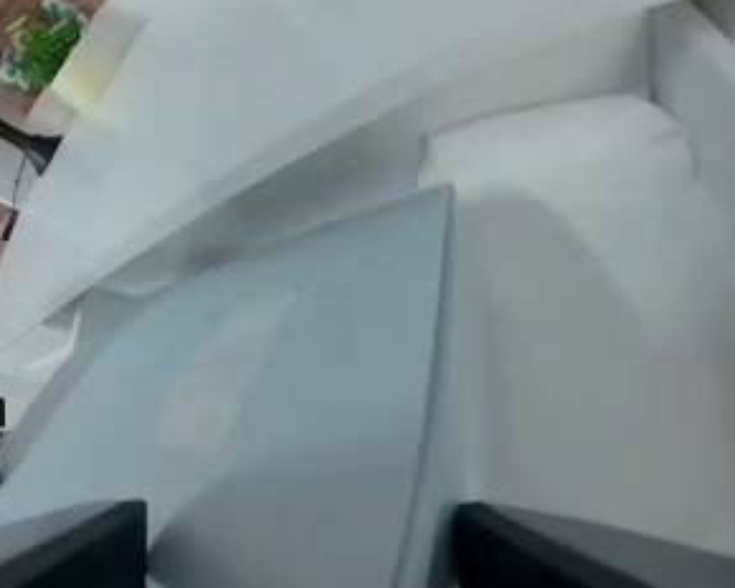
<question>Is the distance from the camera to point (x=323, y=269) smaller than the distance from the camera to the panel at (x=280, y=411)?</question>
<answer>no</answer>
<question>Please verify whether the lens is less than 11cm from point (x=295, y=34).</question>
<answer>no</answer>
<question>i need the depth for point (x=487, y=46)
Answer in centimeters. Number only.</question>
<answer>13.9</answer>
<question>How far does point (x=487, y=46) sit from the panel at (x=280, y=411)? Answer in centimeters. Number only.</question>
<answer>15.3</answer>
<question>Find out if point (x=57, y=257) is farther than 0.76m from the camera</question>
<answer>no</answer>
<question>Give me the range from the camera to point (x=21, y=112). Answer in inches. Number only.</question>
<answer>25.5</answer>
